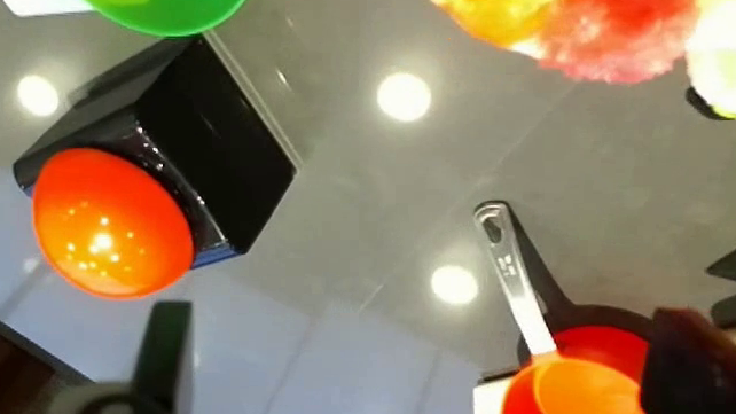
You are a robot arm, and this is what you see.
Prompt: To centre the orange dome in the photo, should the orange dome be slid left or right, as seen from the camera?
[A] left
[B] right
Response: [B]

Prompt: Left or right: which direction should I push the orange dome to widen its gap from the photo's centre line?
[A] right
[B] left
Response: [B]

